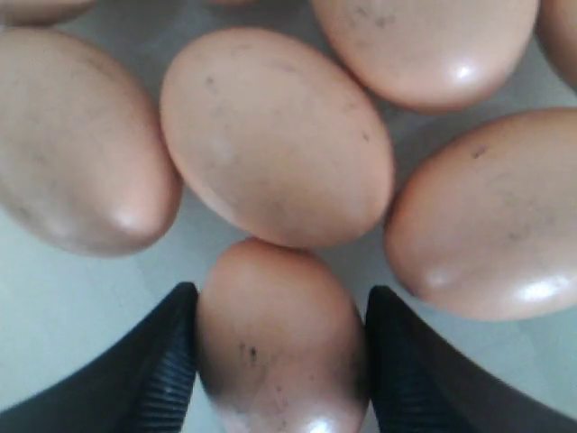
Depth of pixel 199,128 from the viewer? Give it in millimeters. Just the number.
85
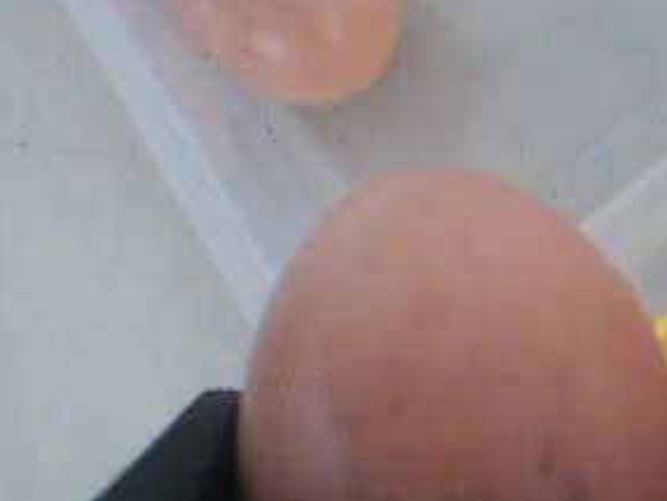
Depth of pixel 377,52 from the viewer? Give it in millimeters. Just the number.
220
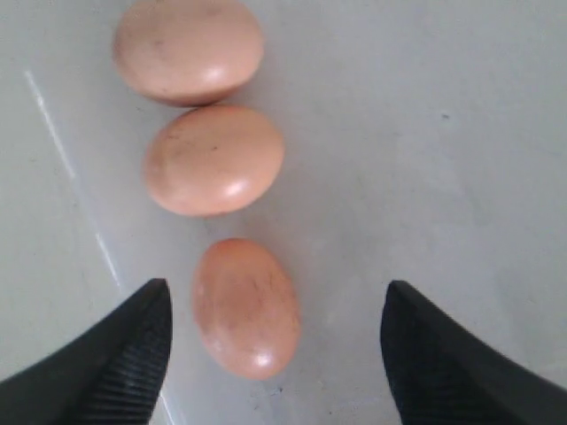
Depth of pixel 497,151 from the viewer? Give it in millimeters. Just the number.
185
